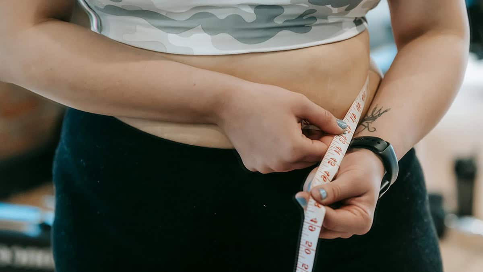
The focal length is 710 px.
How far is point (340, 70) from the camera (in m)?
0.809
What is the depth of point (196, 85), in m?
0.745
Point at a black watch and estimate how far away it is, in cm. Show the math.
Location: (384, 156)
Edges: (366, 136), (395, 180)
Size in pixels = √((395 − 366)² + (180 − 136)²) = 53 px
Actual size ≈ 5.8 cm
Depth = focal length × actual size / size in pixels = 710 × 5.8 / 53 = 77.7 cm
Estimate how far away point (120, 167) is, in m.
0.815
